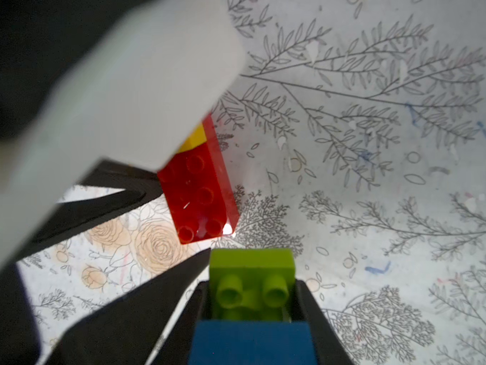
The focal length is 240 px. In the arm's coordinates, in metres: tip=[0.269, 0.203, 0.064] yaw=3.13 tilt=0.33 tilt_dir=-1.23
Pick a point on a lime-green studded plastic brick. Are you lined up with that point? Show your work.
Lime-green studded plastic brick: pixel (250, 275)
Where the gripper would land: (252, 293)
Offset right in the picture ≈ 0.000 m
Offset up in the picture ≈ 0.012 m
Picture right, in the arm's axes = (cos(yaw), sin(yaw)) = (cos(3.13), sin(3.13)) = (-1.000, 0.012)
Picture up, in the arm's axes = (-sin(yaw), cos(yaw)) = (-0.012, -1.000)
Move = offset right · picture right + offset up · picture up = 0.000 · (-1.000, 0.012) + 0.012 · (-0.012, -1.000) = (0.000, -0.012) m
New position = tip + move = (0.269, 0.203) + (0.000, -0.012) = (0.269, 0.191) m
Length of the move = √(0.000² + (-0.012)²) = 0.012 m
Lined up (within 0.02 m)? 0.012 < 0.02, so yes
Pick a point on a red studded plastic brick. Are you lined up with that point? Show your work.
Red studded plastic brick: pixel (193, 178)
Where the gripper would land: (252, 293)
Offset right in the picture ≈ -0.031 m
Offset up in the picture ≈ 0.037 m
Picture right, in the arm's axes = (cos(yaw), sin(yaw)) = (cos(3.13), sin(3.13)) = (-1.000, 0.012)
Picture up, in the arm's axes = (-sin(yaw), cos(yaw)) = (-0.012, -1.000)
Move = offset right · picture right + offset up · picture up = -0.031 · (-1.000, 0.012) + 0.037 · (-0.012, -1.000) = (0.031, -0.037) m
New position = tip + move = (0.269, 0.203) + (0.031, -0.037) = (0.300, 0.166) m
Length of the move = √(0.031² + (-0.037)²) = 0.048 m
Lined up (within 0.02 m)? 0.048 ≥ 0.02, so no
